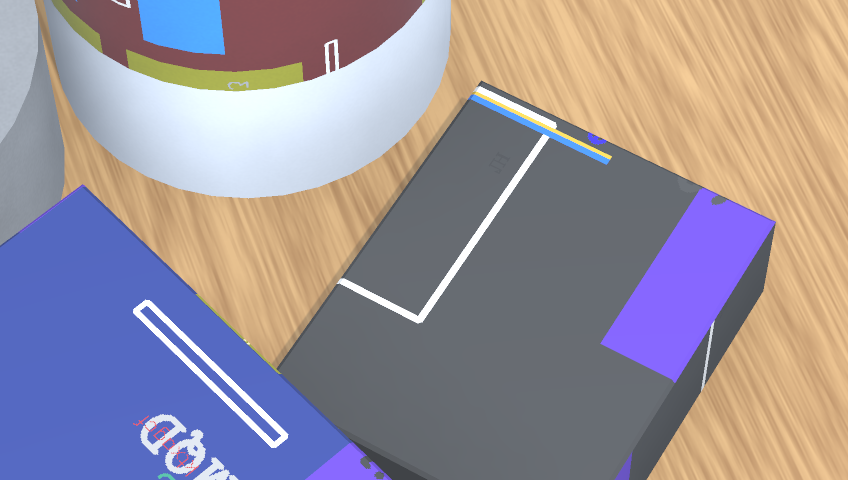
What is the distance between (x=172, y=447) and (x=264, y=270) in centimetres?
9.4

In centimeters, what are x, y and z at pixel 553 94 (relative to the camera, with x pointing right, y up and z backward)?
(2.8, 3.2, -63.0)

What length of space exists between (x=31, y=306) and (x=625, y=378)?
116mm

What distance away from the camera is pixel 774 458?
58.2cm

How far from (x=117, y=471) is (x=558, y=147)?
12.5 centimetres

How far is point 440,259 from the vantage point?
22.59 inches

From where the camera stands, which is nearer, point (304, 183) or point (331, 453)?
point (331, 453)

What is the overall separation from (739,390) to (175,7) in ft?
0.458

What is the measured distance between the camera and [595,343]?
563 millimetres

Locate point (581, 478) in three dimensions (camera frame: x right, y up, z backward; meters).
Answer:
(0.030, -0.045, -0.548)

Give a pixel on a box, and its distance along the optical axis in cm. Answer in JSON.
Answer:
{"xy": [531, 306], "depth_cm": 56.8}

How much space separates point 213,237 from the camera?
2.004 feet

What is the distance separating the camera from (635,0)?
0.643 metres

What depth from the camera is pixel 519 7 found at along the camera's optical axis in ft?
2.108

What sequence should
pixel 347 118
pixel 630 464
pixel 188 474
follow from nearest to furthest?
1. pixel 188 474
2. pixel 630 464
3. pixel 347 118

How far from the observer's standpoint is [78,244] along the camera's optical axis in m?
0.541

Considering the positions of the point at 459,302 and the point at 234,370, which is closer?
the point at 234,370

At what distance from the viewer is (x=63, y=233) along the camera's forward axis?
54.2 cm
